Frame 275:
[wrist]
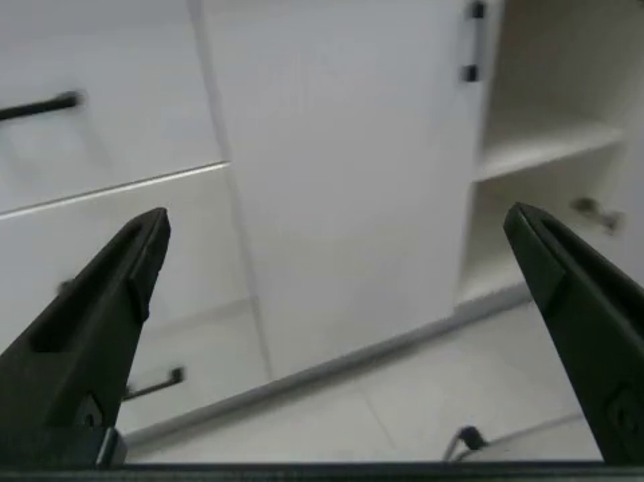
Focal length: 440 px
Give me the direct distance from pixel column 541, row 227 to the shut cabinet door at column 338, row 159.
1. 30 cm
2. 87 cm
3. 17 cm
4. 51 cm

4

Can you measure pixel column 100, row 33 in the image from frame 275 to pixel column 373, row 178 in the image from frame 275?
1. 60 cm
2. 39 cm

2

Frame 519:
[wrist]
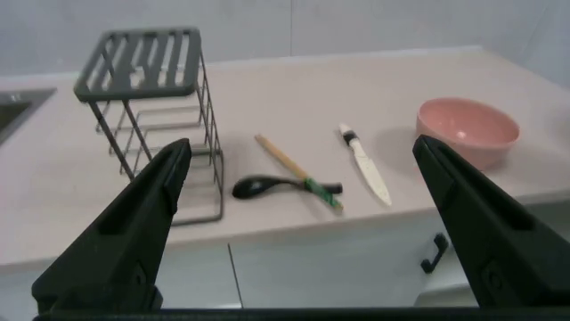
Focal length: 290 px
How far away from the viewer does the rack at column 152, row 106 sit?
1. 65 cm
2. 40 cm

1

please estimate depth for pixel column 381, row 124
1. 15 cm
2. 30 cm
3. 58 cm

3

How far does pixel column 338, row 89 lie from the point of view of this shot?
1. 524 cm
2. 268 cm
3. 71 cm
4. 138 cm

3

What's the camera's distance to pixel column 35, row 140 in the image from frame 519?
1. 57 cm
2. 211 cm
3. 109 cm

1

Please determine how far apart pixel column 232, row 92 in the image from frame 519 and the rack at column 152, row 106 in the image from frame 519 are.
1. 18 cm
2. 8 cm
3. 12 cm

1

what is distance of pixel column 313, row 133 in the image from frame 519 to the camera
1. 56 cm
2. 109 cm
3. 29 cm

1

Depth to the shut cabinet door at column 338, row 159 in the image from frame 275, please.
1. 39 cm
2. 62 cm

2

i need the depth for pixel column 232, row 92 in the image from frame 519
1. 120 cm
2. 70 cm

2

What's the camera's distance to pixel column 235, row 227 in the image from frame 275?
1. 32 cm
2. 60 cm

2

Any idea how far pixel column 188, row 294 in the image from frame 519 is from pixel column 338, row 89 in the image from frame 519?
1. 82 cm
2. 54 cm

2

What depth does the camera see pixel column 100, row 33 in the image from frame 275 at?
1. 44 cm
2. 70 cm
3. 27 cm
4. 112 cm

1

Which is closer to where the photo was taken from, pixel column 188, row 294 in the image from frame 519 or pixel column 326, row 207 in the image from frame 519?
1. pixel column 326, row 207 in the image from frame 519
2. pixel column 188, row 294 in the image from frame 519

1

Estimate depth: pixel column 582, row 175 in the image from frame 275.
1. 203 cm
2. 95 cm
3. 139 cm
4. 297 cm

2

